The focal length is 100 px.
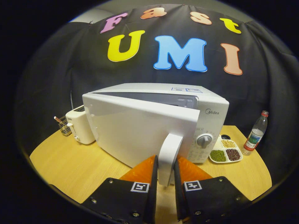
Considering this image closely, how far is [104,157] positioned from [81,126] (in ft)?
0.560

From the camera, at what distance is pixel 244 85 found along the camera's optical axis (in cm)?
44.7

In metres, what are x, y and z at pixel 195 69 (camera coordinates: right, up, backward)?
(0.278, 0.315, -0.541)

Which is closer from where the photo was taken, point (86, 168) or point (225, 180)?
point (225, 180)

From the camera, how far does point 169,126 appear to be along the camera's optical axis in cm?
12.5

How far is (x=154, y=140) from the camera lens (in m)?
0.149

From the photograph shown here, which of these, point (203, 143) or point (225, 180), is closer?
point (225, 180)

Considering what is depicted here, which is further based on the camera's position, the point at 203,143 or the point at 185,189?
the point at 203,143

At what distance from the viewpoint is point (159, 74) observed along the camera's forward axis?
0.623 m

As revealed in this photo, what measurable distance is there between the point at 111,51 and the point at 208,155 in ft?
3.059

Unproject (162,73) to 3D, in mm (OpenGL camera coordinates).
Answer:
(78, 289, -615)

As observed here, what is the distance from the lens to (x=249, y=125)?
49.5 centimetres

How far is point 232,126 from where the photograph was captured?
45.8 centimetres

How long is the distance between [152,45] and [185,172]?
75.5cm

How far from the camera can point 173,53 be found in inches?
21.31

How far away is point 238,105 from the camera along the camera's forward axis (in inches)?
19.78

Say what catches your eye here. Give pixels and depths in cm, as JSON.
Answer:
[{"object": "white tray", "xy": [226, 150], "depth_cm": 28.3}, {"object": "toaster", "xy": [80, 127], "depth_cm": 35.7}]

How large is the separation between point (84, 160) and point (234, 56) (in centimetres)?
105.8
